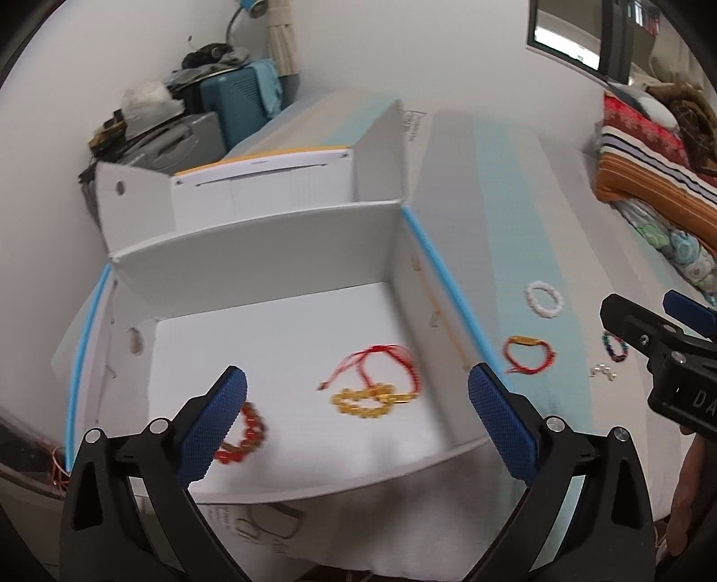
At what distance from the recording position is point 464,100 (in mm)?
869

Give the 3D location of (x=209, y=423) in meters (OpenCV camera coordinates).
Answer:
(-0.048, 0.043, 0.075)

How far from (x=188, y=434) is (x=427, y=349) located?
243 millimetres

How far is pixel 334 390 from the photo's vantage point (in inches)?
10.43

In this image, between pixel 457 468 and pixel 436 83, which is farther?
pixel 436 83

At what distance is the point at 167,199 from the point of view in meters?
0.381

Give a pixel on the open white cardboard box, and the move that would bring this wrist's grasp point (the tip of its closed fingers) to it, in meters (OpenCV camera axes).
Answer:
[251,264], offset (-0.113, -0.067, 0.154)

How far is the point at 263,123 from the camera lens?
882mm

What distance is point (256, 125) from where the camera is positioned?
847 mm

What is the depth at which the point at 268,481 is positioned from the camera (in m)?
0.204

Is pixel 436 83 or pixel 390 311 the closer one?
pixel 390 311

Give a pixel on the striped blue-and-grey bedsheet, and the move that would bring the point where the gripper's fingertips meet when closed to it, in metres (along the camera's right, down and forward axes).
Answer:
[502, 188], offset (0.358, -0.294, 0.440)

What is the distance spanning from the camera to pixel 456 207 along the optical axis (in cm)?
49.8

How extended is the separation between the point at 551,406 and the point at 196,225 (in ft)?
1.988

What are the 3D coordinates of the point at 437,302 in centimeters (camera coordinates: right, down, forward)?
(7.0, 0.7, 23.0)

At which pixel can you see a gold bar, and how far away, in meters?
[525,340], 0.295 meters

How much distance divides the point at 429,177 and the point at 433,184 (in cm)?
3.6

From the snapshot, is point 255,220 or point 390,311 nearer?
point 255,220

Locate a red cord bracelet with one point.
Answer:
(381, 365)

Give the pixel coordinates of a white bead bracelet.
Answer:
(543,299)

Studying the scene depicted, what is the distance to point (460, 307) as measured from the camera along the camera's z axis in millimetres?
193

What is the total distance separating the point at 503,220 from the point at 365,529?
0.548 metres

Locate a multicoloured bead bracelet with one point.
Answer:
(615, 347)
